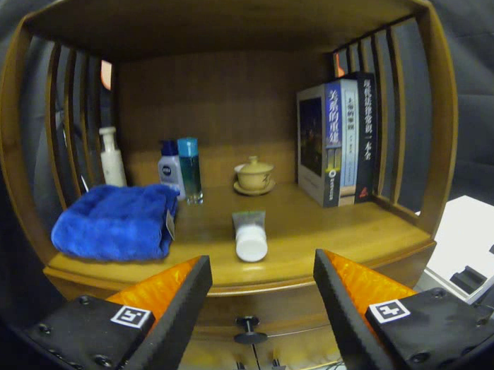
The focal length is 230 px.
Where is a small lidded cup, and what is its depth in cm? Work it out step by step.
Position in the image: (254, 173)
Edges: (234, 176), (273, 176)
Size in pixels = 273 - 234 = 39 px
Real size ≈ 8.0 cm
Depth = focal length · real size / size in pixels = 230 · 8.0 / 39 = 47.2 cm
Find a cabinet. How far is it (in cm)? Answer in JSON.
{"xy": [226, 8], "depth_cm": 26.4}
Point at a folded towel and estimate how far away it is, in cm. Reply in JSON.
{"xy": [113, 222], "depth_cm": 24.4}
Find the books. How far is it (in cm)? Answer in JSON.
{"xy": [339, 142], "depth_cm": 37.2}
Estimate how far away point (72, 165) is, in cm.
28.8
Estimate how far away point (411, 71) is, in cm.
88.6
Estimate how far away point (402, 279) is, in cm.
24.0
